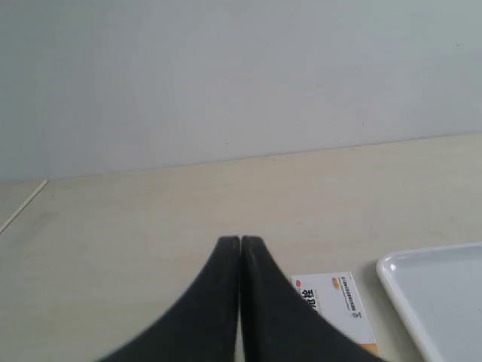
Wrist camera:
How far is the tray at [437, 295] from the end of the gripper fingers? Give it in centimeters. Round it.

It measures 32 cm.

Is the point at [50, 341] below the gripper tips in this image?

Yes.

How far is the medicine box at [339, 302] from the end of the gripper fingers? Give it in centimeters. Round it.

It measures 26 cm.

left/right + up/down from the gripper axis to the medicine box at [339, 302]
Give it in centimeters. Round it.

Move the gripper 9 cm to the right and 17 cm down.

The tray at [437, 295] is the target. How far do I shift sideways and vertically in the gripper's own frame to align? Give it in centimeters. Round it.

The in-plane displacement from the gripper axis to the tray at [437, 295] amounts to 19 cm to the right and 17 cm down.

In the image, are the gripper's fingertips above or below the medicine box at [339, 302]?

In the image, the gripper's fingertips are above the medicine box at [339, 302].

